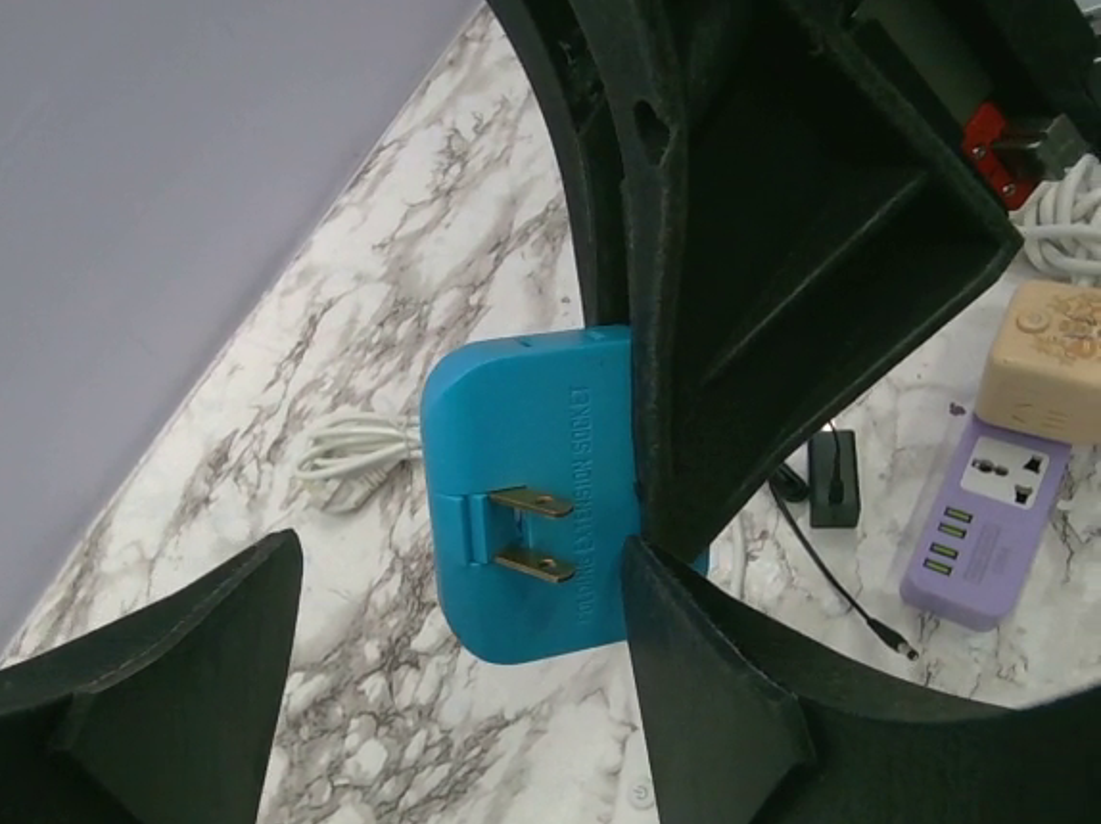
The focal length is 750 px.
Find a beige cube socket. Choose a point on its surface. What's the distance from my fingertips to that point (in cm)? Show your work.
Where the fingertips would meet: pixel (459, 553), depth ~ 14.9 cm
Beige cube socket: pixel (1044, 366), depth ~ 35.3 cm
Ahead = object depth - fingertip depth = 35.3 - 14.9 = 20.4 cm
Right of the fingertips ~ 26.8 cm
Down from the fingertips ~ -6.2 cm
Straight-line distance = sqrt(ahead**2 + right**2 + down**2) = sqrt(20.4**2 + 26.8**2 + (-6.2)**2) = 34.2 cm
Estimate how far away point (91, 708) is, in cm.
7.1
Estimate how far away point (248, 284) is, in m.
0.71
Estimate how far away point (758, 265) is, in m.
0.12
